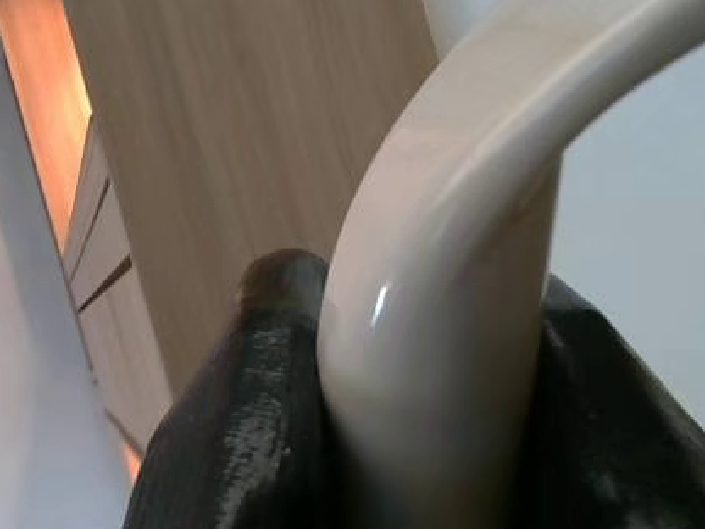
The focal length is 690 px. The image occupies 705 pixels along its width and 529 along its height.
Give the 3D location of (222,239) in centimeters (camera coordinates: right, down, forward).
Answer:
(-15.4, -2.8, 79.5)

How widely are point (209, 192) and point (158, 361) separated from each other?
210mm

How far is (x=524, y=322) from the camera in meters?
0.060

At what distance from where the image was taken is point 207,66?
31.64 inches

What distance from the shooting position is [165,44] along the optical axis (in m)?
0.788

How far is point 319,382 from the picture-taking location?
0.208 ft

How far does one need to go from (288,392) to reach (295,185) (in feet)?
2.573

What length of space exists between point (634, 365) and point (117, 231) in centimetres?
82.6

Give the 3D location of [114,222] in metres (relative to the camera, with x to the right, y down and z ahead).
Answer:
(-0.301, -0.052, 0.840)

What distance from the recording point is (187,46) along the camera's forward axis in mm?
797

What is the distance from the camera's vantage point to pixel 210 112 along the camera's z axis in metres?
0.801

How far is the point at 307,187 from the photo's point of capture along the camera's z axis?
83.9cm

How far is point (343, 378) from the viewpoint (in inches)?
2.41

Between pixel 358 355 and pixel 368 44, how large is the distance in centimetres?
87.5

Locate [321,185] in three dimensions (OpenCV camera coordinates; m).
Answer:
(-0.040, -0.097, 0.846)

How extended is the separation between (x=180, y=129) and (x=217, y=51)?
0.108 m

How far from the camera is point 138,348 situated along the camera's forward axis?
0.919 metres
